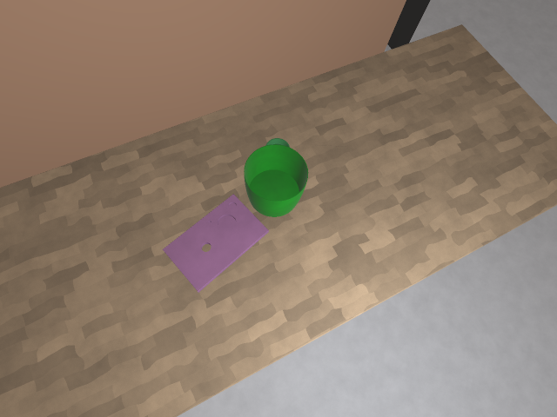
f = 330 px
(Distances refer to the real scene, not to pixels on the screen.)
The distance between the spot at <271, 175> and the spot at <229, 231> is 6.4 inches.
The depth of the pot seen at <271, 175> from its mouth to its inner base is 3.7 inches.
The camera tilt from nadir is 23°.
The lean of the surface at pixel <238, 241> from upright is 90°.
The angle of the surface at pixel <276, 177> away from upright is 90°.
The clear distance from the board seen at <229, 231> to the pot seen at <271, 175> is 0.5 inches.
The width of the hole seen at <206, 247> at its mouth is 0.8 inches.
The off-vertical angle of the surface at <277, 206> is 2°.
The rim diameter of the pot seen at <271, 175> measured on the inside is 4.9 inches.
